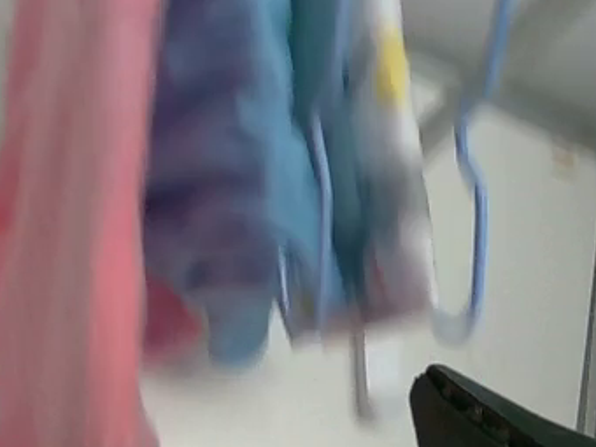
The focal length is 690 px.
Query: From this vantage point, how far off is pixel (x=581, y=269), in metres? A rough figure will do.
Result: 0.67 metres or so.
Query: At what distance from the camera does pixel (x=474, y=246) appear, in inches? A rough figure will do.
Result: Close to 25 inches.
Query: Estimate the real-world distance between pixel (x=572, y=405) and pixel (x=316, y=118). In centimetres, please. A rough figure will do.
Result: Estimated: 45 centimetres.
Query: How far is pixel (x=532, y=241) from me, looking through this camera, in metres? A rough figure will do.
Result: About 0.67 metres.
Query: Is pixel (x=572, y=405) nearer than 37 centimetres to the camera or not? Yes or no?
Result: no
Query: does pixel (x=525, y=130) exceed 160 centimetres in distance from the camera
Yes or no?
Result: no
